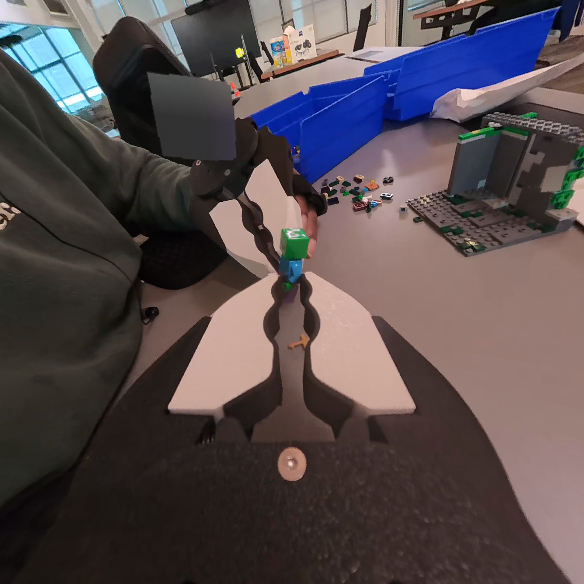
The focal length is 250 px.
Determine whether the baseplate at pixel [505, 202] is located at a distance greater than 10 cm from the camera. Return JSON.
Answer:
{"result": true}
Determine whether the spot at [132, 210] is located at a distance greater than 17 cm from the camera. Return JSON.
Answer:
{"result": true}
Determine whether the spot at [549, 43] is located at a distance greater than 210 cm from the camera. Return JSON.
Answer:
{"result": true}
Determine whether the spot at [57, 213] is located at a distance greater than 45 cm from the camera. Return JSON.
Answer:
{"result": false}
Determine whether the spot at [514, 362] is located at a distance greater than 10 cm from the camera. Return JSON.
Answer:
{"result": true}
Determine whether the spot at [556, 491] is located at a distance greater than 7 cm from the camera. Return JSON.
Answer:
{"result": true}
